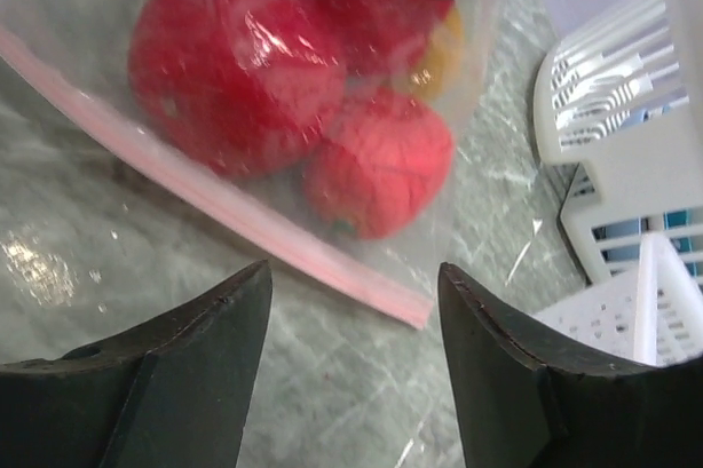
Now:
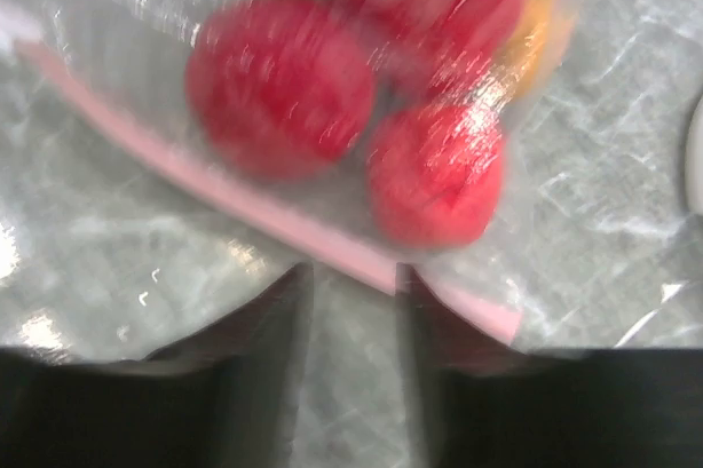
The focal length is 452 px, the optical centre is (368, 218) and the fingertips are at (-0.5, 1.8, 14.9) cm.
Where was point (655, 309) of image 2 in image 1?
[531, 239]
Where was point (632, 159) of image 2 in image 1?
[502, 121]
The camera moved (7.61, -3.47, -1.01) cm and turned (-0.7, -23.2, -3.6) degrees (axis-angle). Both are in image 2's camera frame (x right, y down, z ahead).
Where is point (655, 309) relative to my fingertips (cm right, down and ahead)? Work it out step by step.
In image 1: (531, 239)
Lens distortion: small
Corrected for the turn = (531, 239) rotated by (0.7, 23.2, 3.6) degrees = (787, 259)
Disparity in x = 787 - 655 = 132 px
Pixels from centre = 787 - 368 = 419 px
Depth = (focal length × move right - pixels from centre × move ahead) / disparity = (452 × 7.61 - 419 × (-1.01)) / 132 = (3439.72 - (-423.19)) / 132 = 3862.91 / 132 = 29.3 cm
Right of the camera ≈ 18.9 cm
Down from the camera ≈ 6.0 cm
Offset = (right, down, depth) - fingertips = (18.9, 6.0, 29.3) - (-0.5, 1.8, 14.9) = (19.4, 4.2, 14.4) cm
Would closing now pinch that exact spot? no
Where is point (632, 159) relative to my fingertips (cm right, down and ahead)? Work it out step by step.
In image 1: (502, 121)
Lens distortion: small
Corrected for the turn = (502, 121) rotated by (0.7, 23.2, 3.6) degrees = (753, 108)
Disparity in x = 753 - 632 = 121 px
Pixels from centre = 753 - 368 = 385 px
Depth = (focal length × move right - pixels from centre × move ahead) / disparity = (452 × 7.61 - 385 × (-1.01)) / 121 = (3439.72 - (-388.85)) / 121 = 3828.57 / 121 = 31.6 cm
Right of the camera ≈ 18.7 cm
Down from the camera ≈ -4.2 cm
Offset = (right, down, depth) - fingertips = (18.7, -4.2, 31.6) - (-0.5, 1.8, 14.9) = (19.2, -6.0, 16.7) cm
Would closing now pinch that exact spot? no
